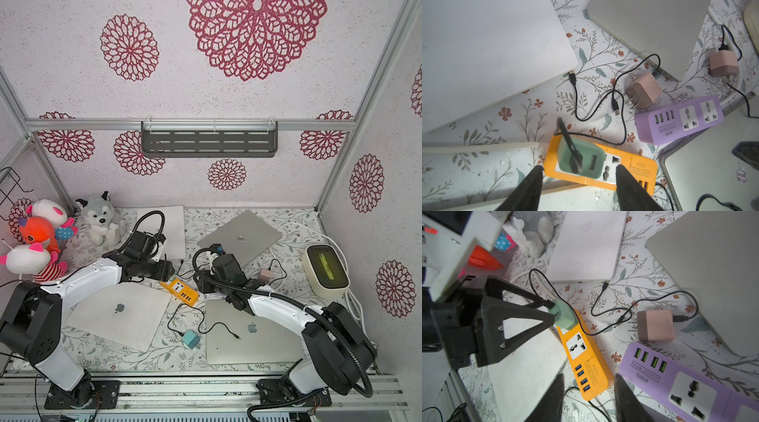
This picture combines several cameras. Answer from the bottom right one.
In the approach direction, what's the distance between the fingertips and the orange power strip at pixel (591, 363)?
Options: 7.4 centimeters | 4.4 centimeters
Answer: 7.4 centimeters
